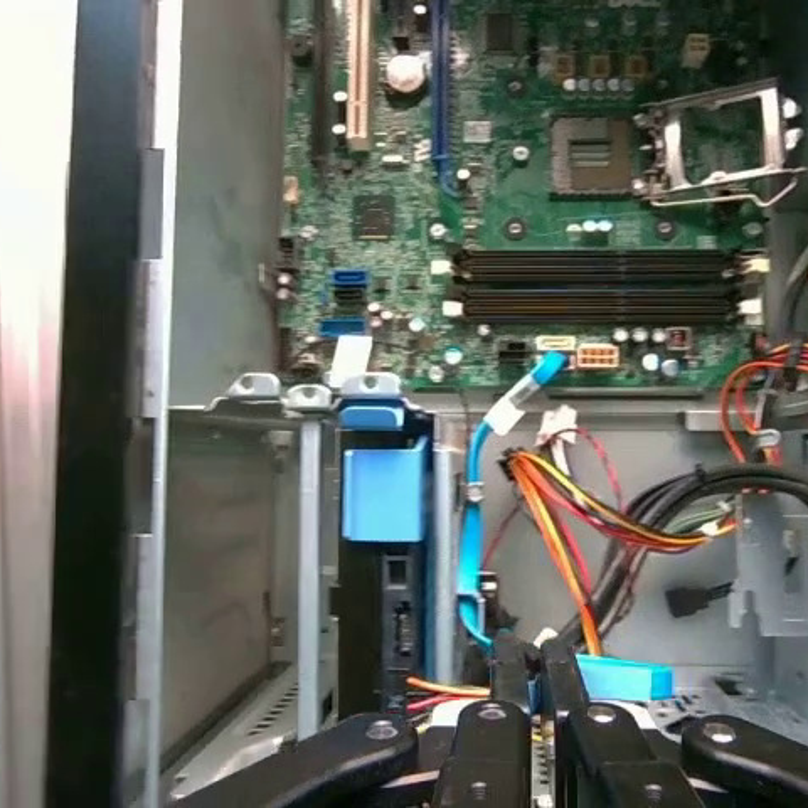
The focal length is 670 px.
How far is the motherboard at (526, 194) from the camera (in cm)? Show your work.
Real size ≈ 23.2 cm
Edge pixels: (282, 192), (755, 197)
Size in the image = √((755 − 282)² + (197 − 192)²) = 473 px
Distance from the camera = focal length × real size ÷ size in the image = 670 × 23.2 ÷ 473 = 32.9 cm
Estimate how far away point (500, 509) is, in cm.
33.7
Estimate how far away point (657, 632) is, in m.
0.334
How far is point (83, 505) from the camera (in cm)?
17.4
